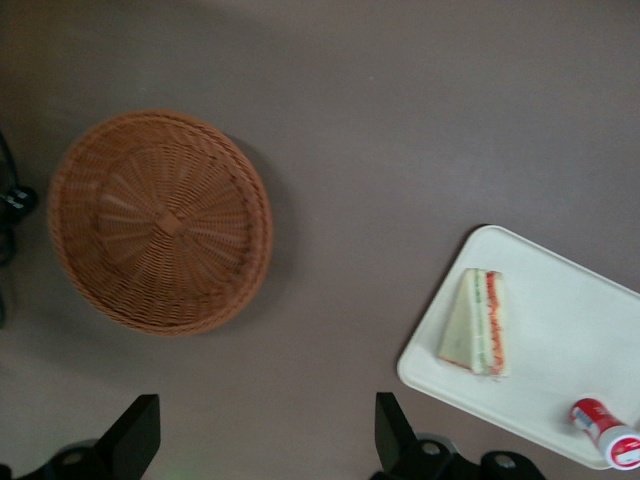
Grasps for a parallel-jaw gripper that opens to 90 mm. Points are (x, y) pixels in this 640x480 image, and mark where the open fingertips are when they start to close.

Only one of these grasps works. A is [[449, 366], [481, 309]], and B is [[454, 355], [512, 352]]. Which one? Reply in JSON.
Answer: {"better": "B", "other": "slips"}

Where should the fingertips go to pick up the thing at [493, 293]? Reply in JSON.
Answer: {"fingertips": [[453, 360], [517, 337]]}

